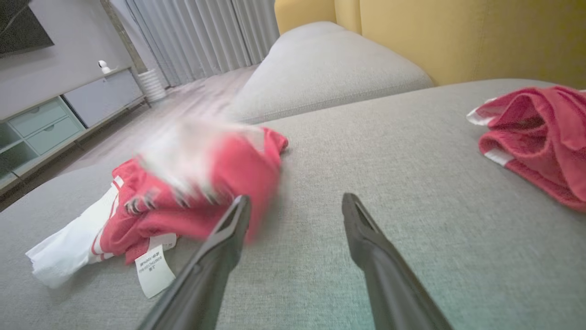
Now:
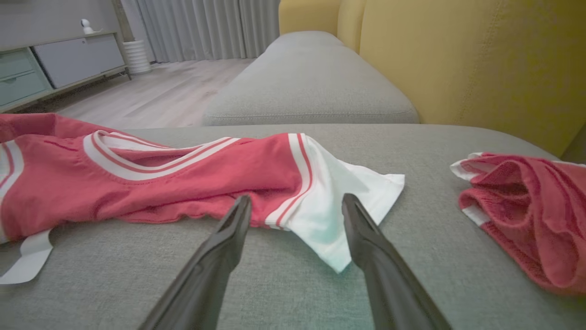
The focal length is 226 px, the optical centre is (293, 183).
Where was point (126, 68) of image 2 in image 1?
[145, 98]
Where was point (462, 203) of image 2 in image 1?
[483, 148]
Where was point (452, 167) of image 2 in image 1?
[469, 117]
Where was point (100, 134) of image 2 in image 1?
moved
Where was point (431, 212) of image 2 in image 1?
[453, 162]
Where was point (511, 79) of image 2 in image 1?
[522, 23]
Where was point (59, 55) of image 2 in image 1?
[85, 97]
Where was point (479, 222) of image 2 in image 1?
[502, 163]
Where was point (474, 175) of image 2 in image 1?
[491, 119]
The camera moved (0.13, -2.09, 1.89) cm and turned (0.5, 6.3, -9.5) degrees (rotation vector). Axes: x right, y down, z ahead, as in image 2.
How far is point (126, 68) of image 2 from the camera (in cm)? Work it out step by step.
In image 1: (145, 98)
Lens distortion: small
Without the rotation = (145, 98) rotated by (-0.5, -6.3, 9.5) degrees = (125, 66)
Shift in y = 66 - 68 = -2 px, too small to triangulate
Depth by eye ≈ 244.2 cm
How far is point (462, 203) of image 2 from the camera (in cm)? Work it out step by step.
In image 1: (483, 148)
Lens distortion: small
Without the rotation = (483, 148) rotated by (-0.5, -6.3, 9.5) degrees = (447, 180)
Shift in y = 180 - 203 = -23 px
Pixels from centre = 180 - 183 = -3 px
Depth = (focal length * move down - pixels from centre * move ahead) / shift = (226 * (-2.09) - (-3) * 1.89) / (-23) = (-472.34 - (-5.67)) / (-23) = -466.67 / (-23) = 20.3 cm
